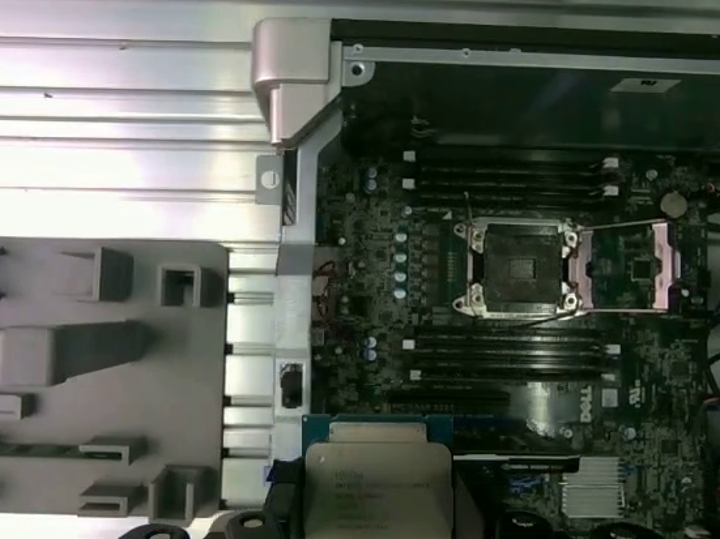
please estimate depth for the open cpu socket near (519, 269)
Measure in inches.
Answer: It's 15.3 in away.
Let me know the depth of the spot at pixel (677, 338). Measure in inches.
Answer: Estimated at 15.4 in.
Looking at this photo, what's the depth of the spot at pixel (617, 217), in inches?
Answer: It's about 15.6 in away.
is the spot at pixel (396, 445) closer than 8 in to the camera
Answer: Yep
